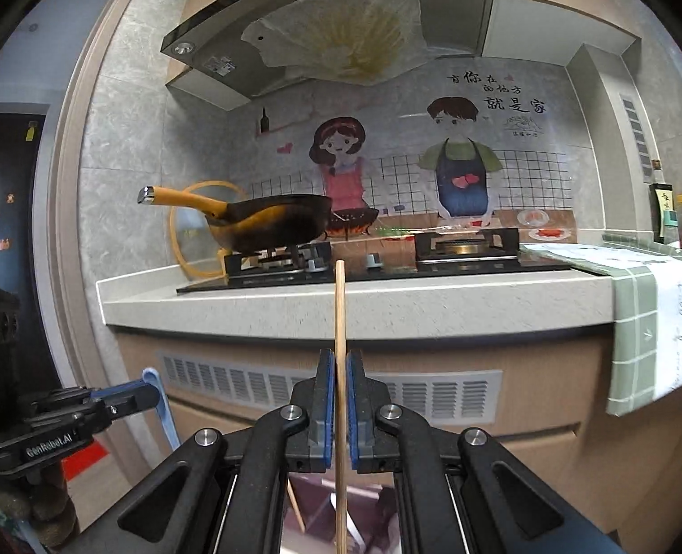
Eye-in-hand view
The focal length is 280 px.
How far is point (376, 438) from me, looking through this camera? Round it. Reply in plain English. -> Point (376, 438) appears at a camera distance of 7 cm.
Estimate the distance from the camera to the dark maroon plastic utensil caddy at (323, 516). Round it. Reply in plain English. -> From the lens, the dark maroon plastic utensil caddy at (323, 516) is about 23 cm away.
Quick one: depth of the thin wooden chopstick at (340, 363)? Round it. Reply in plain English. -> The thin wooden chopstick at (340, 363) is at a depth of 12 cm.
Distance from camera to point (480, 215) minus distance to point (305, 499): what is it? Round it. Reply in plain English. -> The difference in camera distance, point (480, 215) minus point (305, 499), is 49 cm.
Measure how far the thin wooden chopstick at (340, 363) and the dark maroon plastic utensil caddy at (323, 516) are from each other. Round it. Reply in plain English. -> The distance of the thin wooden chopstick at (340, 363) from the dark maroon plastic utensil caddy at (323, 516) is about 27 cm.
